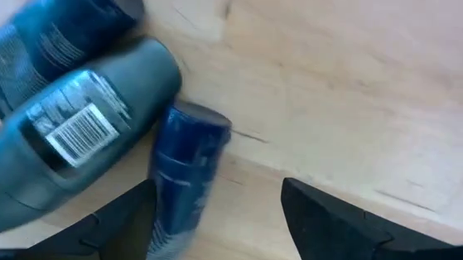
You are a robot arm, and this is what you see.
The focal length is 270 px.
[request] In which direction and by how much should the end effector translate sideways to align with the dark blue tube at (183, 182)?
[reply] Taken left-right from the claw, the dark blue tube at (183, 182) is located 17 millimeters left.
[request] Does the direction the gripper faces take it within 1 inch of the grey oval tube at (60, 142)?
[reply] no
